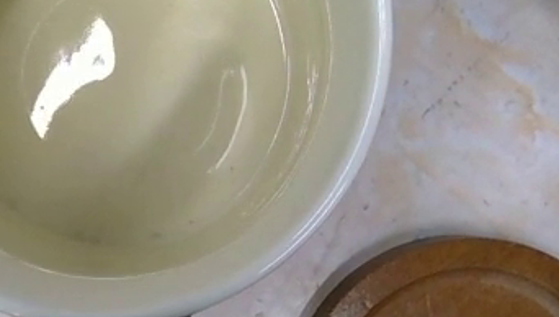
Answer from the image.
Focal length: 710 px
Please tell me the depth of point (77, 288) as seen from the camera. (in centimeters) About 11.2 centimetres
Please tell me the depth of point (496, 298) as seen from the camera. (in centimeters) About 23.2 centimetres
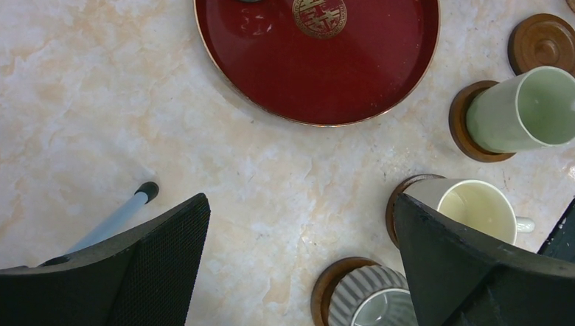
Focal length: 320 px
Please tell me the depth of point (301, 288) as seen from the camera. (in centimeters) About 37.6 centimetres
Please tell me the depth of point (514, 186) as seen from the camera. (in centimeters) About 41.5 centimetres
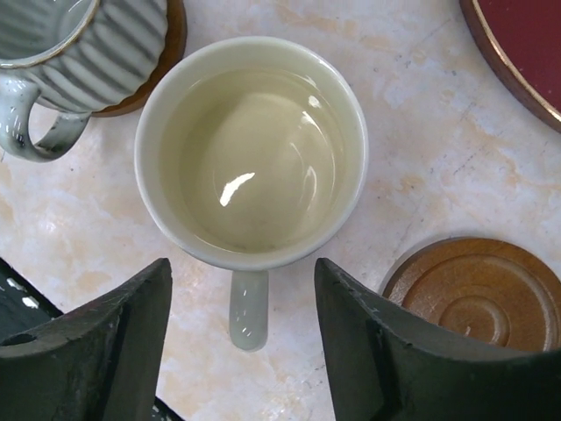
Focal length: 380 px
Please tell me the depth of point (173, 77) as seen from the camera. (in centimeters) About 14.2 centimetres
Please tell me the depth of point (450, 289) as seen from the camera. (in centimeters) About 23.0 centimetres
